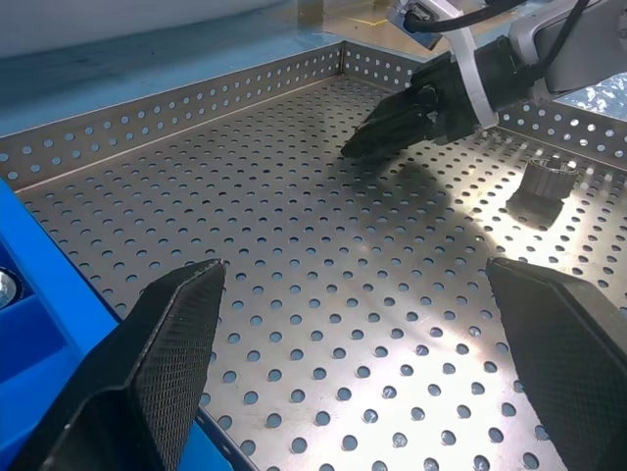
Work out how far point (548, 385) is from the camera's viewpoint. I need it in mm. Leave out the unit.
77

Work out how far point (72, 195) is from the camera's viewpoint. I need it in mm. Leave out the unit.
280

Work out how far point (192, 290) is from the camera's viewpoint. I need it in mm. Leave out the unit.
82

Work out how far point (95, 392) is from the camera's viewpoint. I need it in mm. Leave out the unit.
56

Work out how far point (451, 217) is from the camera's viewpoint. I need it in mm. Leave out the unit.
278

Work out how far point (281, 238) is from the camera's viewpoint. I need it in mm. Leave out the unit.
254

